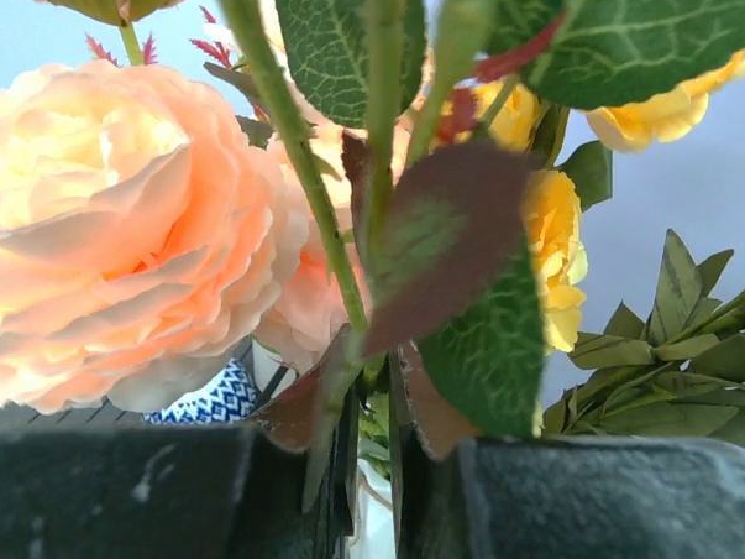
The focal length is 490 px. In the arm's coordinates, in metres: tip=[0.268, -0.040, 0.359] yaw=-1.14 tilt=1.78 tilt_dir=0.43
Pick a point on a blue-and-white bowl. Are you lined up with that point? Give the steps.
Blue-and-white bowl: pixel (225, 398)
Going straight down, the gripper lands at: (378, 549)
Offset right in the image ≈ -0.152 m
Offset up in the image ≈ 0.191 m
Image right, in the arm's axes = (cos(yaw), sin(yaw)) = (cos(-1.14), sin(-1.14)) = (0.418, -0.909)
Image up, in the arm's axes = (-sin(yaw), cos(yaw)) = (0.909, 0.418)
Move = offset right × image right + offset up × image up = -0.152 × (0.418, -0.909) + 0.191 × (0.909, 0.418) = (0.110, 0.218) m
New position = tip + move = (0.268, -0.040) + (0.110, 0.218) = (0.378, 0.178) m
Length of the move = √(0.110² + 0.218²) = 0.244 m
Lined up (within 0.02 m)? 0.244 ≥ 0.02, so no
